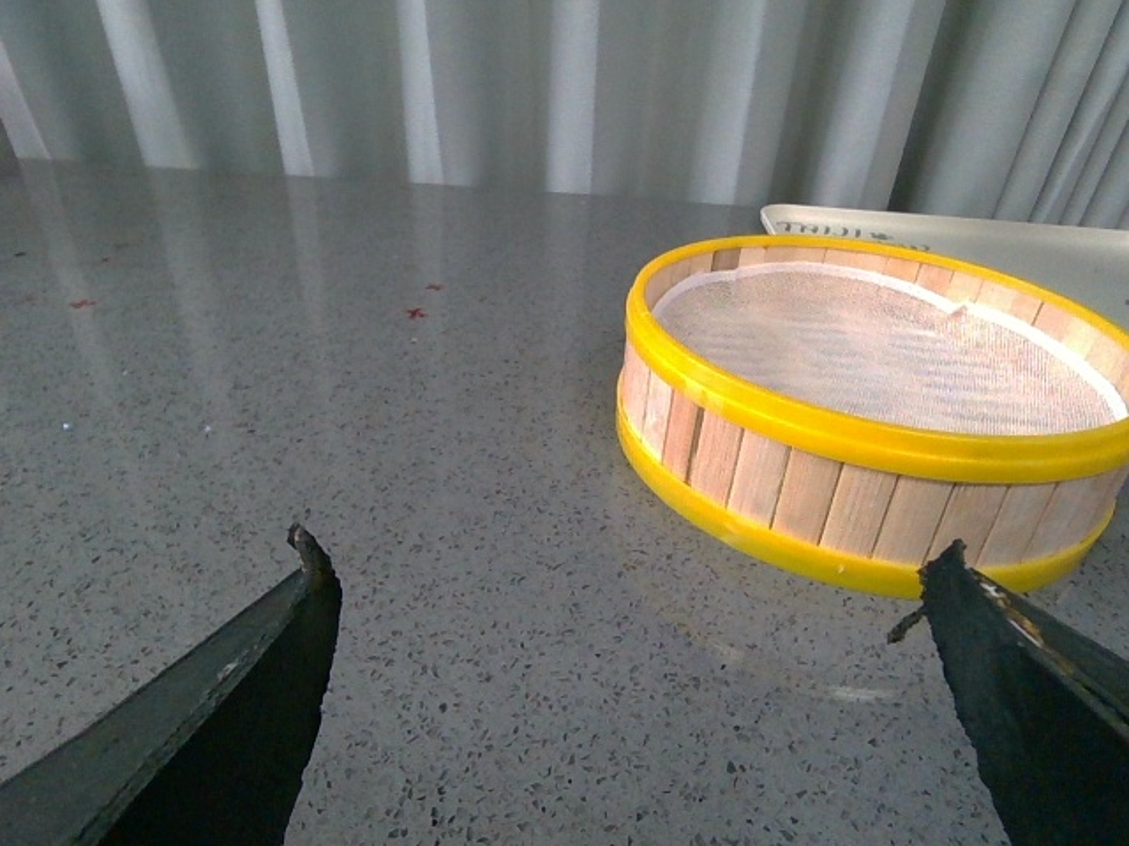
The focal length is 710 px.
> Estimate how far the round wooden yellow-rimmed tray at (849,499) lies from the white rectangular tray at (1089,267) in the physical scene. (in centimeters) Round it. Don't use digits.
fifty-six centimetres
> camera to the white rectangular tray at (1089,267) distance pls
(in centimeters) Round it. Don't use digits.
sixty-two centimetres
